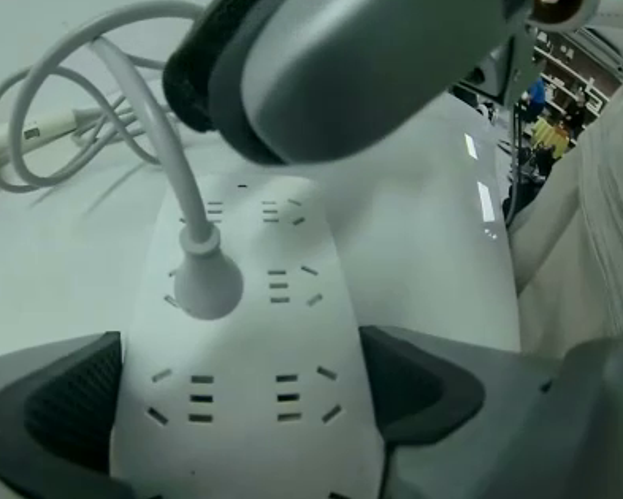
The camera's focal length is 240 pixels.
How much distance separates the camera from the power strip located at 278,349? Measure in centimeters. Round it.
9cm.
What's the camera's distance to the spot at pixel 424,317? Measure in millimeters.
137mm.
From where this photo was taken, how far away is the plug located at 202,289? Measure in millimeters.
83mm.
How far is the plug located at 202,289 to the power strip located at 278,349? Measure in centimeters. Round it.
4cm.
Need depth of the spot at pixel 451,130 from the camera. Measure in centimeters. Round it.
33cm.
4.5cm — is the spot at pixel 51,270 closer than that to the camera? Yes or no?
No.
